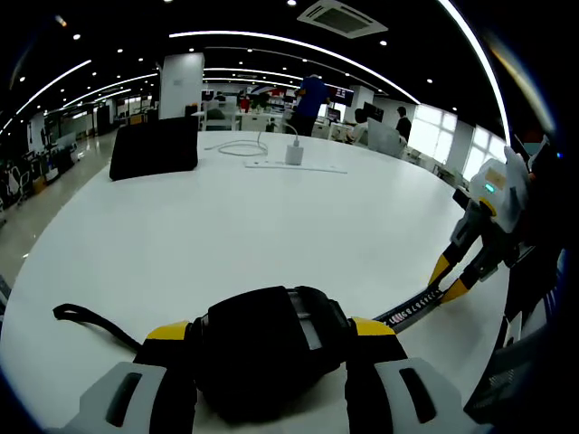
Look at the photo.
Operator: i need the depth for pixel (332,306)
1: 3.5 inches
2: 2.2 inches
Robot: 1
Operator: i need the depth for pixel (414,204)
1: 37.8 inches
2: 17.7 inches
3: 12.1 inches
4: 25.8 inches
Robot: 2
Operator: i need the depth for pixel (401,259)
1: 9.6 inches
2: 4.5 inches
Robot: 1
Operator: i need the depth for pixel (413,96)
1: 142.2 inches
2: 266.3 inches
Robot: 1
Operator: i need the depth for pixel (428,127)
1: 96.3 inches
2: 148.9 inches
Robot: 2
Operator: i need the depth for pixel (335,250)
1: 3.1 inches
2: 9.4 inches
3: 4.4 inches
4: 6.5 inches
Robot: 2
